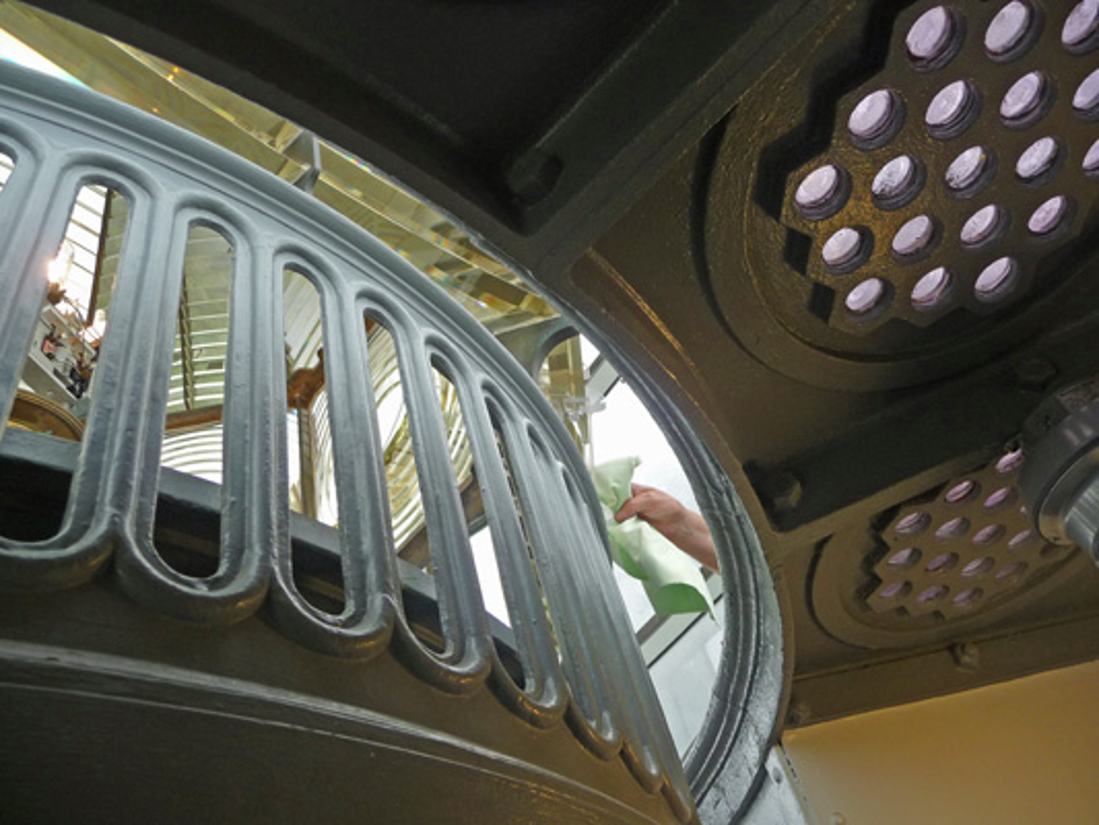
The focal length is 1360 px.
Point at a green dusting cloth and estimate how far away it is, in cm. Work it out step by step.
Location: (648, 549)
Endpoints: (596, 467), (689, 611)
Apparent size = √((689 − 596)² + (611 − 467)²) = 171 px
True size ≈ 25.0 cm
Depth = focal length × true size / apparent size = 1360 × 25.0 / 171 = 198.8 cm
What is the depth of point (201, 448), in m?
2.581
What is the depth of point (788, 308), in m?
1.328
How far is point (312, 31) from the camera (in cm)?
111.2
